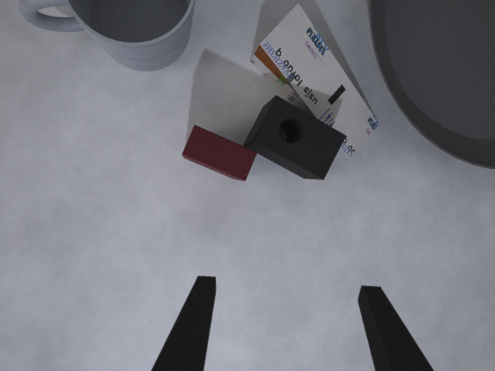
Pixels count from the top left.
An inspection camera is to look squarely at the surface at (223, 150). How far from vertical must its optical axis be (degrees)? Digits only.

0

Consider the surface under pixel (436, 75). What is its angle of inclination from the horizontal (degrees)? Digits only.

0

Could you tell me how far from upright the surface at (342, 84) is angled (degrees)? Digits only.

71

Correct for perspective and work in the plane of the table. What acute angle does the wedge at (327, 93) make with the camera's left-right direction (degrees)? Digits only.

43

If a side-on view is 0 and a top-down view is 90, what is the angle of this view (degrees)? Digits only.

81

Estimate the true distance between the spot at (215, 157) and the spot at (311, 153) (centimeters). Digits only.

7

